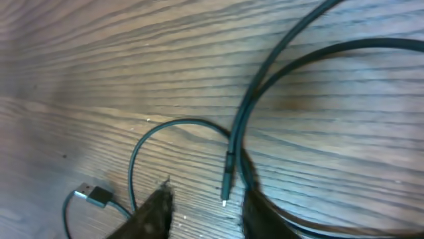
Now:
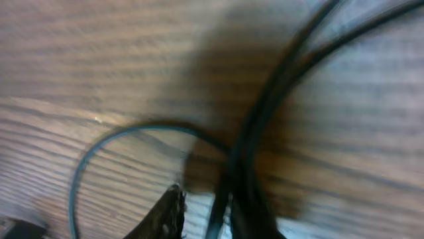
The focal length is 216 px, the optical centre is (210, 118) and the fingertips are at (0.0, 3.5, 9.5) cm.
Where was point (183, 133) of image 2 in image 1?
[200, 126]
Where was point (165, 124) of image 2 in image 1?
[189, 121]
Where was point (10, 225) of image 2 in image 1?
[93, 188]
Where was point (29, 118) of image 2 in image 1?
[105, 119]
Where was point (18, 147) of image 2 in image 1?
[96, 139]
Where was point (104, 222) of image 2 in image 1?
[150, 187]
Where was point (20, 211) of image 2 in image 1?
[96, 182]
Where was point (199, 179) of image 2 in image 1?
[213, 155]
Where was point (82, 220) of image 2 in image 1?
[136, 186]
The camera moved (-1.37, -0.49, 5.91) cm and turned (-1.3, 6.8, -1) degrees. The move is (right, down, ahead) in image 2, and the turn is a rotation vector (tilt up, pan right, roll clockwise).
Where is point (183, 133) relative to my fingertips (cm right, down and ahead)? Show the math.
Match in image 1: (200, 126)
Lens distortion: small
With the camera's turn undone = (200, 126) rotated by (1.3, -6.8, 1) degrees = (174, 121)
Disparity in y = 121 - 133 = -12 px
Pixels from centre = 121 - 118 = 3 px
Depth = (focal length * move down - pixels from centre * move ahead) / disparity = (216 * (-0.49) - 3 * 5.91) / (-12) = (-105.84 - 17.73) / (-12) = -123.57 / (-12) = 10.3 cm
Right of the camera = (x - centre x) * depth / focal length = (183 - 210) * 10.3 / 216 = -1.3 cm
Down from the camera = (y - centre y) * depth / focal length = (133 - 118) * 10.3 / 216 = 0.7 cm
From the fingertips = (right, down, depth) - fingertips = (-1.3, 0.7, 10.3) - (0.0, 3.5, 9.5) = (-1.3, -2.8, 0.8) cm
Is that point where the fingertips would close? no
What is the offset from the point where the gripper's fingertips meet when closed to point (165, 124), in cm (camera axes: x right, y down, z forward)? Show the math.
Match in image 1: (189, 121)
Lens distortion: small
With the camera's turn undone = (189, 121) rotated by (1.3, -6.8, 1) degrees = (163, 116)
Disparity in y = 116 - 124 = -8 px, too small to triangulate
Estimated depth ≈ 10.1 cm
Right of the camera = (x - centre x) * depth / focal length = (165 - 210) * 10.1 / 216 = -2.1 cm
Down from the camera = (y - centre y) * depth / focal length = (124 - 118) * 10.1 / 216 = 0.3 cm
From the fingertips = (right, down, depth) - fingertips = (-2.1, 0.3, 10.1) - (0.0, 3.5, 9.5) = (-2.1, -3.2, 0.6) cm
Is that point where the fingertips would close? no
